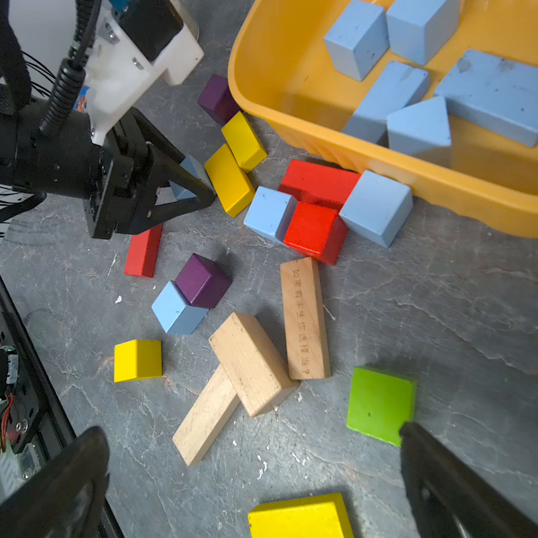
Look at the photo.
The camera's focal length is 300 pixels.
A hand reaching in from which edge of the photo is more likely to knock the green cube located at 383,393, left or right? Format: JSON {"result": "right"}
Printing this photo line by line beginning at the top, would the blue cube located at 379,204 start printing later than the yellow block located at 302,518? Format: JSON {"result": "no"}
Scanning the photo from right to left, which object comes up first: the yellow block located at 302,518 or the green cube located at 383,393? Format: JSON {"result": "the green cube"}
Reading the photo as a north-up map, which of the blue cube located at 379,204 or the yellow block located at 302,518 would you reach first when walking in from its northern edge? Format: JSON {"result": "the blue cube"}
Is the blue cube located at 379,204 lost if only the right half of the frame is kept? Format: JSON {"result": "no"}
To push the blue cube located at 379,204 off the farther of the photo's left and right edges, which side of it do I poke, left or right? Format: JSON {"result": "right"}
